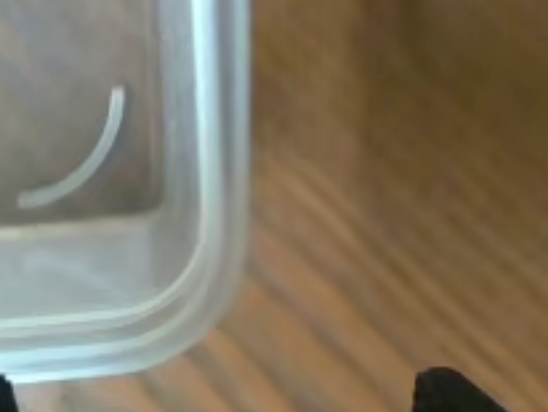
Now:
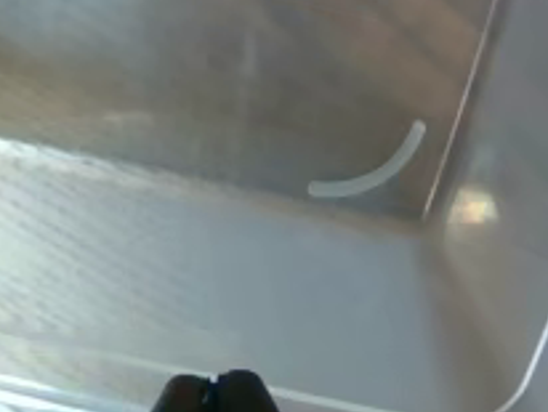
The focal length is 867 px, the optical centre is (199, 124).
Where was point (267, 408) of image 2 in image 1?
on the gripper
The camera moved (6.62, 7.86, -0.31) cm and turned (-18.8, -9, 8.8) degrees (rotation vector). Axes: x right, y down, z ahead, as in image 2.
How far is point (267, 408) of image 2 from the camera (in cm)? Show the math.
Match in image 1: it moves with the camera, so can't triangulate
Estimated depth ≈ 8.1 cm
